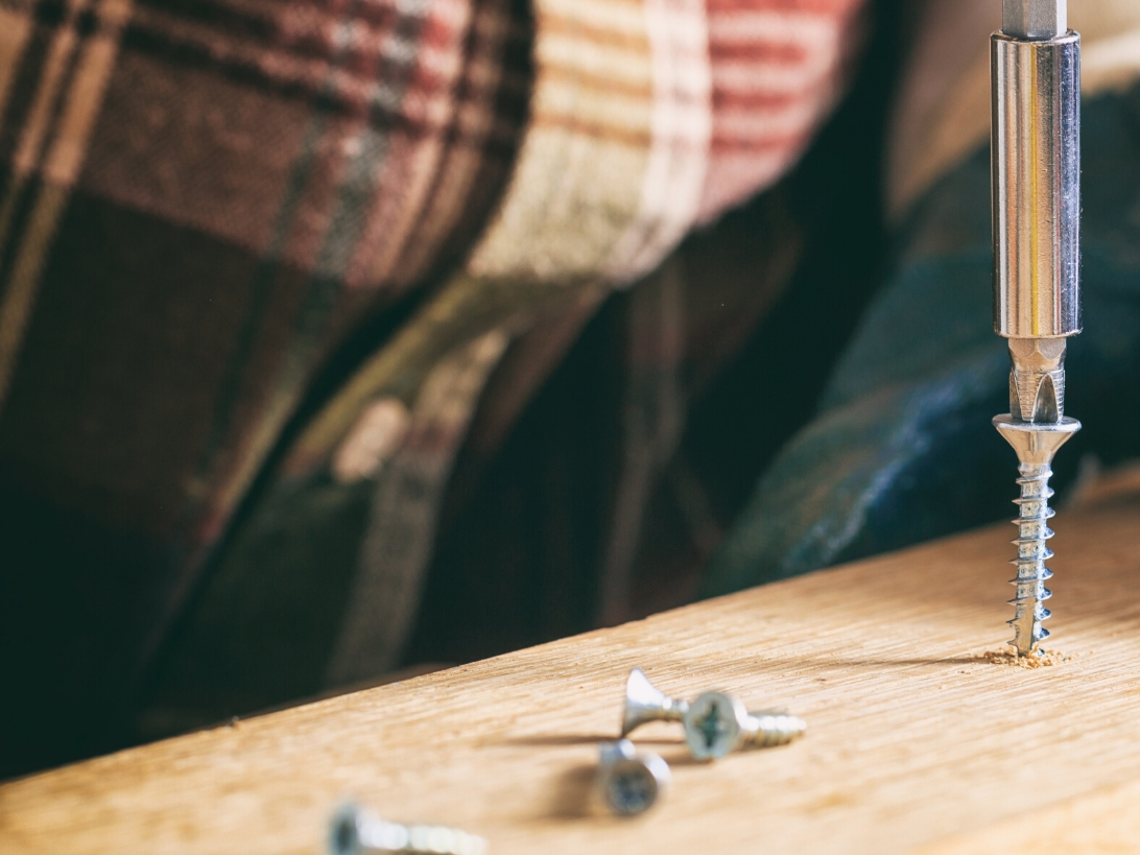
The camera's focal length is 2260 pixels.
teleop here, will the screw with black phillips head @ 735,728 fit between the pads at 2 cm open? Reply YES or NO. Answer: YES
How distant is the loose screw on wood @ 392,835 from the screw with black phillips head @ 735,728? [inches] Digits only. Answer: 1.9
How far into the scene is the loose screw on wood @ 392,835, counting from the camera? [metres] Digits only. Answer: 0.262
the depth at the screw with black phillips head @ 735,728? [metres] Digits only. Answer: 0.292
